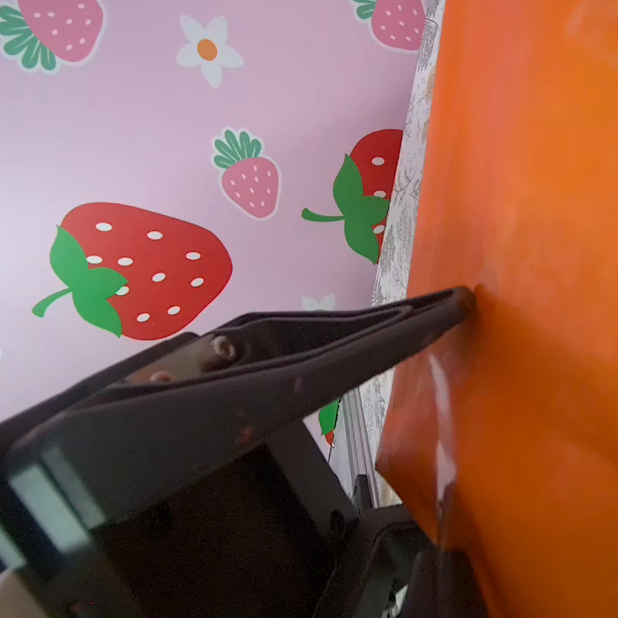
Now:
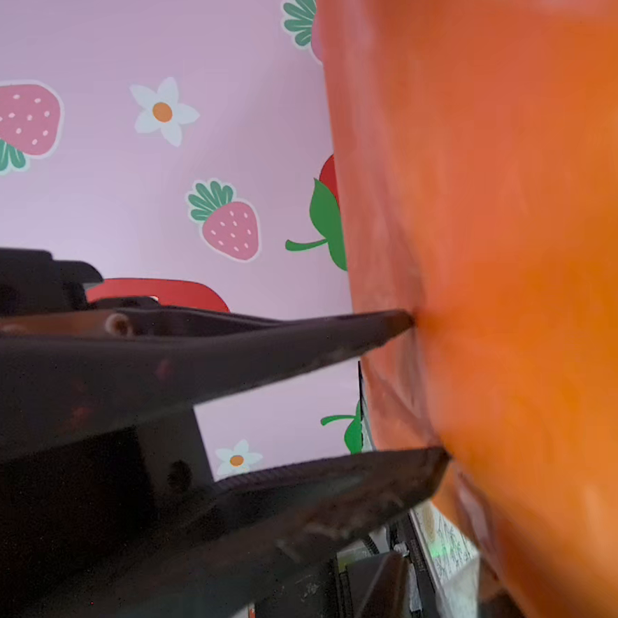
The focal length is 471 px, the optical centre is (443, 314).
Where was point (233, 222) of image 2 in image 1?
[255, 178]
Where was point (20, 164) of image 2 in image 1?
[50, 66]
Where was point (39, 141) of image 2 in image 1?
[74, 48]
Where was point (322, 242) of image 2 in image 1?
[340, 218]
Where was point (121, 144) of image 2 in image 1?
[158, 71]
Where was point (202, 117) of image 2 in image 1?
[246, 64]
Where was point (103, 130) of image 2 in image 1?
[143, 53]
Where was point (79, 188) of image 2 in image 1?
[105, 105]
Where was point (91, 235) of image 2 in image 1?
[111, 164]
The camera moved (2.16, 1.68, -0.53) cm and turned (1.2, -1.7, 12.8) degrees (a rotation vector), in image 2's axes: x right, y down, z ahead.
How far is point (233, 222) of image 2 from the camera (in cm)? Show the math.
Same point in image 1: (255, 178)
Lens distortion: small, but non-square pixels can throw off triangulation
Depth ≈ 56.9 cm
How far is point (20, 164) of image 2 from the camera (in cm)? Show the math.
Same point in image 1: (50, 66)
Lens distortion: small, but non-square pixels can throw off triangulation
Depth ≈ 48.3 cm
